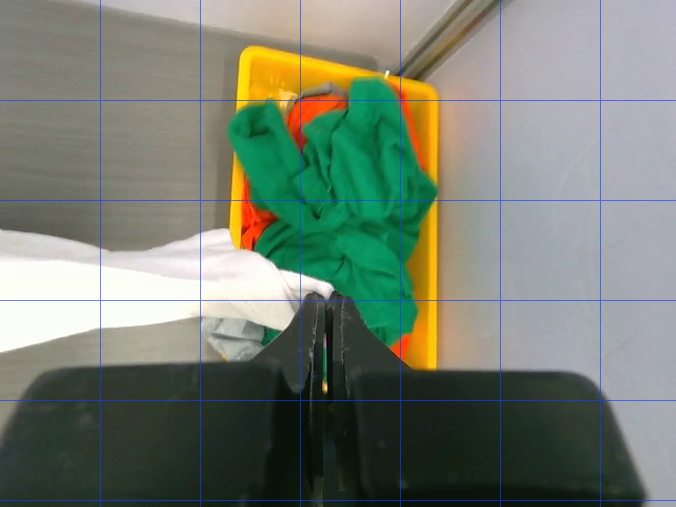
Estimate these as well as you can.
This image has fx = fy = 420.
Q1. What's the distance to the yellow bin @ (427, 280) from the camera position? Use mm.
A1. 504

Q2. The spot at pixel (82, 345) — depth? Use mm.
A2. 428

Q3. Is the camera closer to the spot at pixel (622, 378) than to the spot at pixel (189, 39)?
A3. yes

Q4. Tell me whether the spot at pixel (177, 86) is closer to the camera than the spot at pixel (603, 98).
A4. no

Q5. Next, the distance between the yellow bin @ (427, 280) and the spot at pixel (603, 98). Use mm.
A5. 261

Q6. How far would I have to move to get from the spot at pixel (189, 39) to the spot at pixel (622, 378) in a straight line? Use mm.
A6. 553

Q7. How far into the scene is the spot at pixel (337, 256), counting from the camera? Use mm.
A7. 433

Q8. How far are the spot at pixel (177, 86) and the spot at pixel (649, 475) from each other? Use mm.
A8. 567

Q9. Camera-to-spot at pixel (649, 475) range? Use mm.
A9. 278

